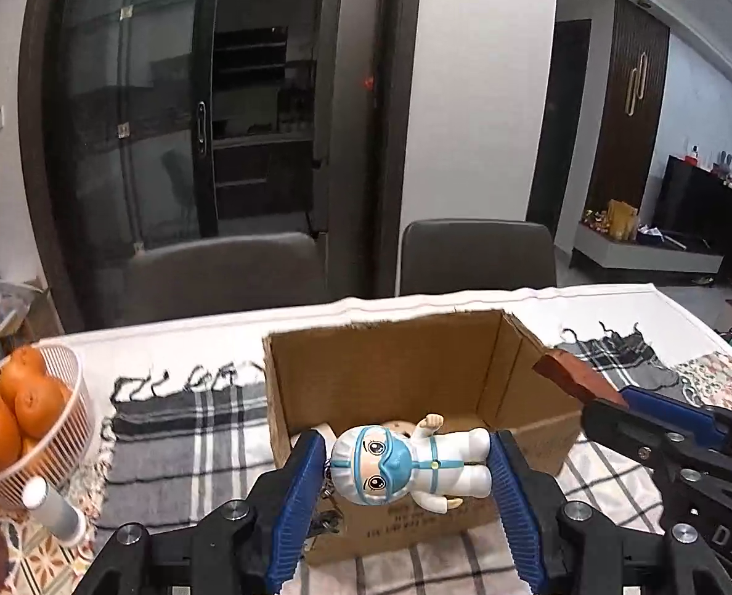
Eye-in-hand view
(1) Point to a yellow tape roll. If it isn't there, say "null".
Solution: null
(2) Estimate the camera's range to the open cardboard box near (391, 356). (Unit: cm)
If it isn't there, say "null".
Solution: Approximately 35 centimeters
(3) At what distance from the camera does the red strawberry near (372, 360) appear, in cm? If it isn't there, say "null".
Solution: null
